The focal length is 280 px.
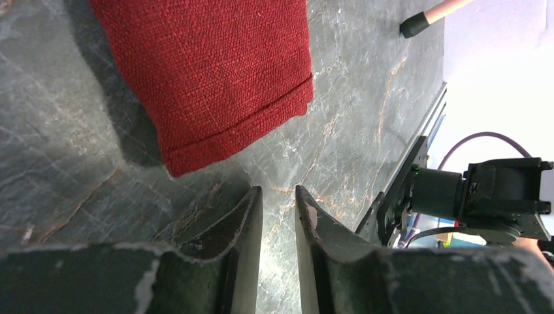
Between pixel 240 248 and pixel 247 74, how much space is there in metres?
0.06

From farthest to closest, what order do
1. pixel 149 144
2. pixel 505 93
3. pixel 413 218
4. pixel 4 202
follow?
pixel 505 93, pixel 413 218, pixel 149 144, pixel 4 202

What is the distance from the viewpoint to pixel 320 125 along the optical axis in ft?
0.65

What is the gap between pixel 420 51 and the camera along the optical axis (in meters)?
0.39

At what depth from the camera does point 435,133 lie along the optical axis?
1.798ft

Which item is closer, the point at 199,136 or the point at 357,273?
the point at 357,273

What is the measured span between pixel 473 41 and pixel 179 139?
0.60 m

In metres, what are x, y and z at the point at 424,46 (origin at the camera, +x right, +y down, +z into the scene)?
(0.203, -0.158, 0.399)

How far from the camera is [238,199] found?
143mm

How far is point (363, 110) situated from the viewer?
0.837ft

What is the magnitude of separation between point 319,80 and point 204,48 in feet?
0.38

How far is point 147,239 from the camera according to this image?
10.7cm

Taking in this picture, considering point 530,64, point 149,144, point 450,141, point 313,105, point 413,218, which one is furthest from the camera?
point 450,141

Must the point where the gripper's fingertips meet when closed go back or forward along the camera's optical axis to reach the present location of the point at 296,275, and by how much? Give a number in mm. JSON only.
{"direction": "forward", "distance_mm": 50}

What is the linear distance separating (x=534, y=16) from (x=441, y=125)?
22.2 cm

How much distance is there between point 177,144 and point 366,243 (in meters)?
0.06

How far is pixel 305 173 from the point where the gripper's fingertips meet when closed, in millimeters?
45

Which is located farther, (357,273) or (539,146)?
(539,146)

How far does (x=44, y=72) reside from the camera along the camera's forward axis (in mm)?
77

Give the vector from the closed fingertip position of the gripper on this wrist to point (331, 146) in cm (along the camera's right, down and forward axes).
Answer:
(4.0, -2.7, 6.6)

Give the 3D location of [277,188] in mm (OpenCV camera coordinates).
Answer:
(-2, 18, 168)

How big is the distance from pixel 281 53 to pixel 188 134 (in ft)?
0.16

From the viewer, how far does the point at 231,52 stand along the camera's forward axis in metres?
0.09

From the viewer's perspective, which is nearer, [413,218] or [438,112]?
[413,218]

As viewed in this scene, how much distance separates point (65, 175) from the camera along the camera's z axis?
0.08m

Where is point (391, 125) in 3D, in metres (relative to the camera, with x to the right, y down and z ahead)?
(0.125, -0.037, 0.323)

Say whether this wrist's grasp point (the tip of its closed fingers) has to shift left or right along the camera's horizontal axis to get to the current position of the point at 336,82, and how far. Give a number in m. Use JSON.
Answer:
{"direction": "right", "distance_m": 0.043}
